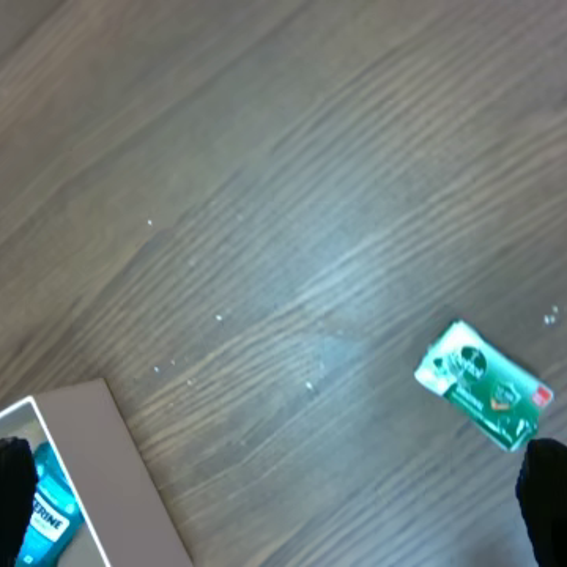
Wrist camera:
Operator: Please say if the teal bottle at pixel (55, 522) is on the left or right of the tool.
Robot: From what I can see, left.
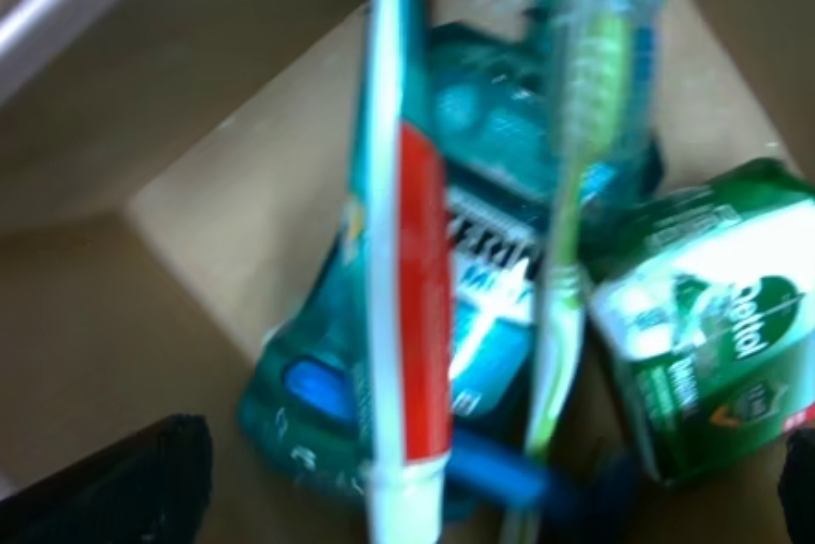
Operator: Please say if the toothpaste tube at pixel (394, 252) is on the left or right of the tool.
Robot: From what I can see, left.
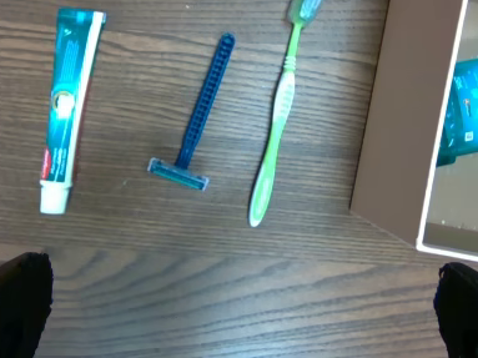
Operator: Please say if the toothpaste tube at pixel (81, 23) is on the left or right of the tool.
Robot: From what I can see, left.
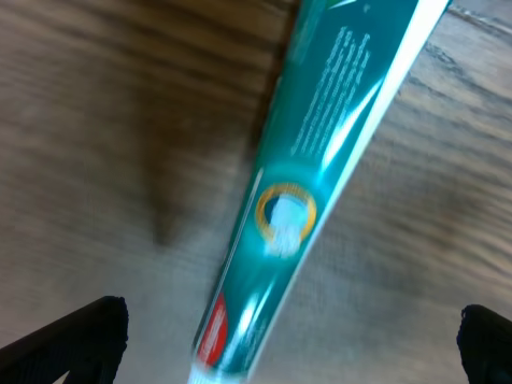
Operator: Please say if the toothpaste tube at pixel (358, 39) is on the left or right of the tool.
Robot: From what I can see, right.
